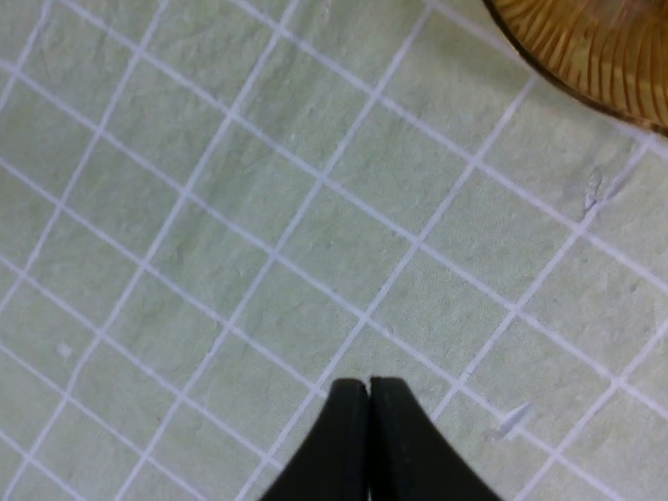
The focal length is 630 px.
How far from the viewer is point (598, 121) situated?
23.8 centimetres

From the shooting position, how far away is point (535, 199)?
9.71 inches

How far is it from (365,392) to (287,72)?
0.601 feet

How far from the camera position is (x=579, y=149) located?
0.240 meters

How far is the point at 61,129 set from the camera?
288mm

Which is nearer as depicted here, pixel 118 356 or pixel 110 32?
pixel 110 32

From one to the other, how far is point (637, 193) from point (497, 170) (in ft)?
0.172

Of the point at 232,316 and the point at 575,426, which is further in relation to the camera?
the point at 232,316

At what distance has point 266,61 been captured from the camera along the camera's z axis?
0.262 m

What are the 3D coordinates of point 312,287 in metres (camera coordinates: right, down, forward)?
(-0.009, 0.016, 0.272)

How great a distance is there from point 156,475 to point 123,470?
0.056 ft

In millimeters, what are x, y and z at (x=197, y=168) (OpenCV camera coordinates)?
(-59, -36, 276)

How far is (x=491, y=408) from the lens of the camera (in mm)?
262

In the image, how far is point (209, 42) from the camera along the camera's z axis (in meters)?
0.267

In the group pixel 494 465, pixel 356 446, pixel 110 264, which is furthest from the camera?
pixel 110 264

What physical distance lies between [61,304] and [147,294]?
0.146 ft

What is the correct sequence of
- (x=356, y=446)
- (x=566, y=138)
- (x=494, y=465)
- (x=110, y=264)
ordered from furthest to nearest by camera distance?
(x=110, y=264)
(x=494, y=465)
(x=566, y=138)
(x=356, y=446)

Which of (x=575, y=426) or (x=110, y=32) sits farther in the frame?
(x=110, y=32)

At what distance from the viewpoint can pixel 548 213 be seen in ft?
0.808

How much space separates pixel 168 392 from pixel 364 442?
8.67 inches

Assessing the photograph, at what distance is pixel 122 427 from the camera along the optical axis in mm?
302

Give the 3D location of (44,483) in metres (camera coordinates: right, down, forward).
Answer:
(-0.144, 0.116, 0.317)

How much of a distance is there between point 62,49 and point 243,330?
14.7 centimetres
